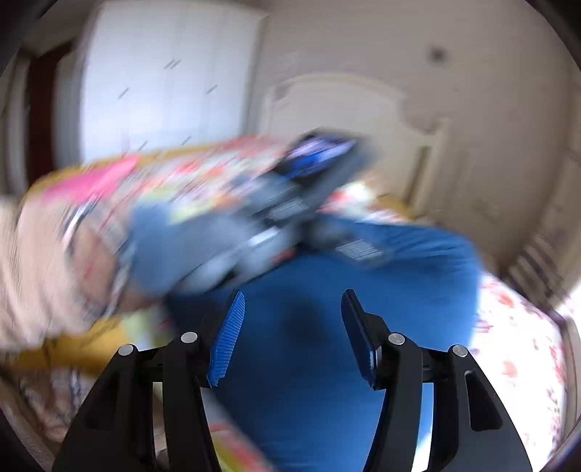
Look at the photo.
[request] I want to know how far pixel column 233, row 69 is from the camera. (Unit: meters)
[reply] 1.739 meters from the camera.
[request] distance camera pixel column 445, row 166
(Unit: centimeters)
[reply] Pixel column 445, row 166 sits about 94.7 centimeters away.
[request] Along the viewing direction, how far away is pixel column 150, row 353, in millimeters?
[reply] It's roughly 66 millimeters from the lens.
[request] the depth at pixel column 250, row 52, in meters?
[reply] Estimated at 1.699 meters.
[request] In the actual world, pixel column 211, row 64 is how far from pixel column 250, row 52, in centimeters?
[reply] approx 44.6 centimeters
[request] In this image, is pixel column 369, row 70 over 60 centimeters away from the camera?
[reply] Yes.
